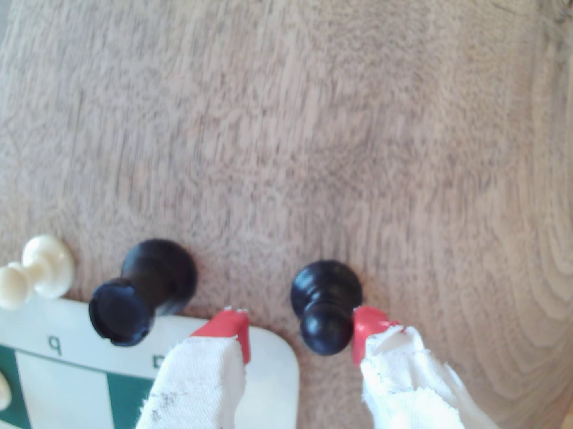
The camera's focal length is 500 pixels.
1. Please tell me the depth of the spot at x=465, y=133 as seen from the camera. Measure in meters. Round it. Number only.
0.12
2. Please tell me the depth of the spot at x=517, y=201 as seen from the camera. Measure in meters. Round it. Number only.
0.12
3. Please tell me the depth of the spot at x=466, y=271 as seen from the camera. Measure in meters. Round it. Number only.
0.13
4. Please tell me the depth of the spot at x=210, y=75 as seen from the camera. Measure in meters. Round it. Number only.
0.12
